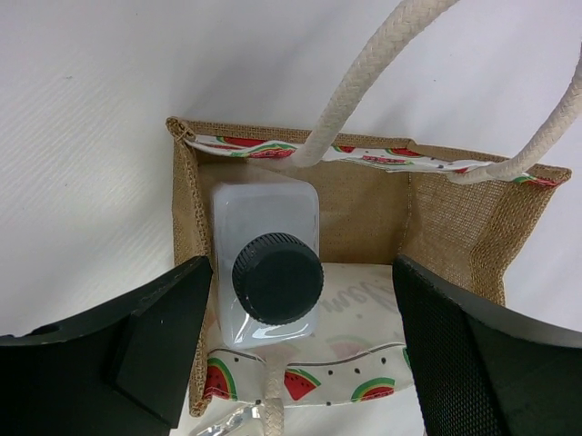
From where this photo was taken, how far away is the dark grey cap at 271,272 in cm? No need to be exact. Number only.
Answer: 14
What's the z-distance of the spot at 547,92 from the camera in cm? No need to be exact. Number only.
Answer: 38
From the viewpoint of this shot, is the spot at 94,320 under 13 centimetres away?
Answer: Yes.
Looking at this photo, what's the depth of the spot at 437,321 in cm? No need to be exact. Number only.
Answer: 10
Give me the depth of the spot at 441,198. Give it in cm. No need to be exact. Number only.
Answer: 27
In the actual world, the dark grey cap at 271,272 is how far from the spot at 371,349 in cm? No need to be exact. Number only.
Answer: 13
